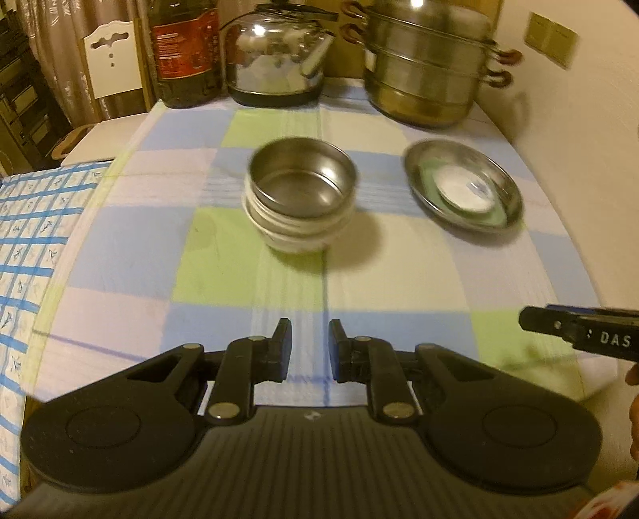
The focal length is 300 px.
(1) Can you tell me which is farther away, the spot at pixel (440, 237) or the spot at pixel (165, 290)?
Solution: It would be the spot at pixel (440, 237).
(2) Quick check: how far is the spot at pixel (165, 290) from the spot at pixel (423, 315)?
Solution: Somewhere around 300 millimeters.
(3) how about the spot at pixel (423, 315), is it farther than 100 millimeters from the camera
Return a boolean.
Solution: true
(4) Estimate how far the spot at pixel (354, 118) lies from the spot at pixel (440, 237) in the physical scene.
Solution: The distance is about 322 millimeters.
